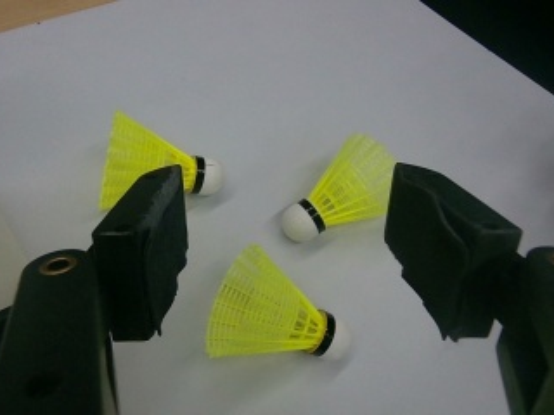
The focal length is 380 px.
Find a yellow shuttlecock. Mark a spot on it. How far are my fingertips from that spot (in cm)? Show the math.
Where the fingertips would meet: at (295, 214), depth ≈ 11.2 cm
Yellow shuttlecock: at (347, 199), depth ≈ 25.1 cm
Forward = object depth − fingertip depth = 25.1 − 11.2 = 13.9 cm
Right of the fingertips ≈ 4.7 cm
Down from the fingertips ≈ -0.7 cm
Distance = √(forward² + right² + down²) = √(13.9² + 4.7² + (-0.7)²) = 14.7 cm
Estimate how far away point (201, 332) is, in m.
0.227
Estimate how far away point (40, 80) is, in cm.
29.8
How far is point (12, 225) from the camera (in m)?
0.238
